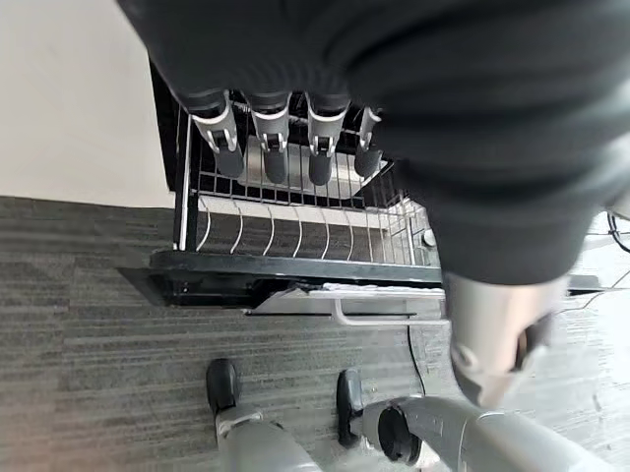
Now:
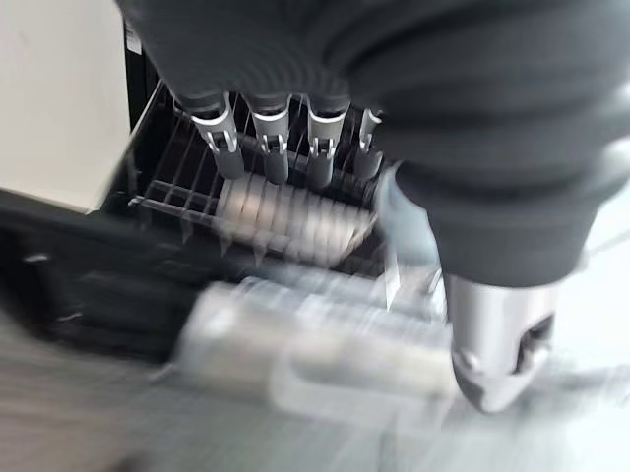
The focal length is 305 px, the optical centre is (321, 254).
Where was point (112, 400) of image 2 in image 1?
[201, 321]
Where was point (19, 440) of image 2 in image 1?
[146, 357]
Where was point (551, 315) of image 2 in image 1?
on the gripper
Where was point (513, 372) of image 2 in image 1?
on the gripper
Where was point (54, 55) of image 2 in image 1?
[72, 53]
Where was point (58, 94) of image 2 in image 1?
[84, 87]
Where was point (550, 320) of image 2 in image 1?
on the gripper
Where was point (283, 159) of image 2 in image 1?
on the gripper
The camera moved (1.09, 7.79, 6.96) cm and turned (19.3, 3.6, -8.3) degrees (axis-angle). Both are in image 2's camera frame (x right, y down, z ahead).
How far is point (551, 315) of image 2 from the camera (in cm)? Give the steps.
Same point in image 1: it moves with the camera, so can't triangulate
Depth ~ 7.1 cm
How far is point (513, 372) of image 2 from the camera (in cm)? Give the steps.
Same point in image 1: it moves with the camera, so can't triangulate
Depth ~ 7.9 cm
